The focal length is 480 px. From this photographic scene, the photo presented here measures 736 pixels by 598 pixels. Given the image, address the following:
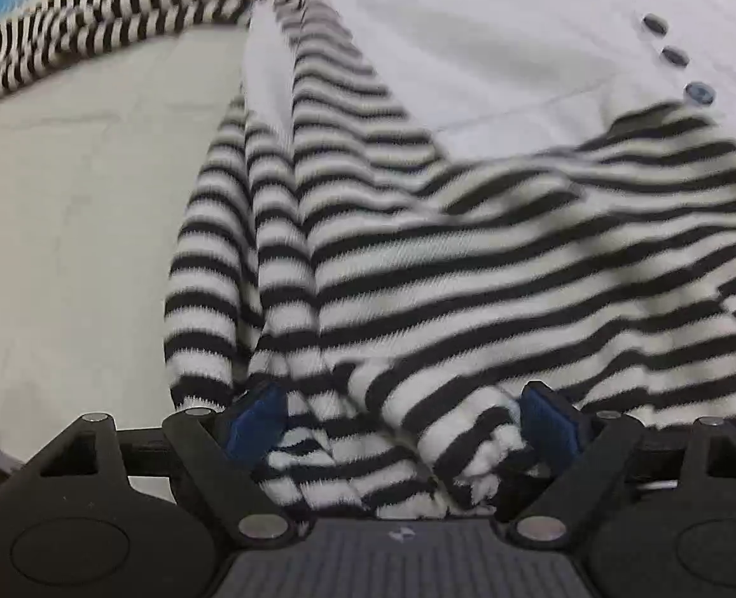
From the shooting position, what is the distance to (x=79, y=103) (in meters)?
0.265

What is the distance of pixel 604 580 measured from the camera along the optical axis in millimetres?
47

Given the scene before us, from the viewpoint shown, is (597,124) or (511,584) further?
(597,124)

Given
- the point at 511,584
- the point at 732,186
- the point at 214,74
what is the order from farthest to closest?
the point at 214,74
the point at 732,186
the point at 511,584

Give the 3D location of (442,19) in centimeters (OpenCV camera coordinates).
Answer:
(4.4, -17.5, 25.9)

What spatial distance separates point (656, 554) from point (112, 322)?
0.696ft

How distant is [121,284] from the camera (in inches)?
7.89

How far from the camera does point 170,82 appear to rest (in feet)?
0.864

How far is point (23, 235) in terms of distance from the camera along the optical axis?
21.9cm

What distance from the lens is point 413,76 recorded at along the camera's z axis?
0.238 meters

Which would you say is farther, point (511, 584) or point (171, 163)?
point (171, 163)

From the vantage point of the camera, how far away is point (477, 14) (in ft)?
0.847

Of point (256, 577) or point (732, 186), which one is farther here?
point (732, 186)

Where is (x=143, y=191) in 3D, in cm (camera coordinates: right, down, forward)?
(-11.8, -5.4, 22.5)

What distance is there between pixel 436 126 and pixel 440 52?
2.52 inches

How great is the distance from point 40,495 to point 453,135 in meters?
0.216

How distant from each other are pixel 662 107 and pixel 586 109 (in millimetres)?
45

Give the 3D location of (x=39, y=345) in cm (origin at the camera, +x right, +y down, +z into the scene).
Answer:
(-16.0, 2.4, 19.0)

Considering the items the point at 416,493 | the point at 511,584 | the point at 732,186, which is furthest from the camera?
the point at 732,186

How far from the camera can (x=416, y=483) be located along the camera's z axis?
0.153m

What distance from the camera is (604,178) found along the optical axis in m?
0.200

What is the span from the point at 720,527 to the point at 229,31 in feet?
1.154

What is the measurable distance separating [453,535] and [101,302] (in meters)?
0.195
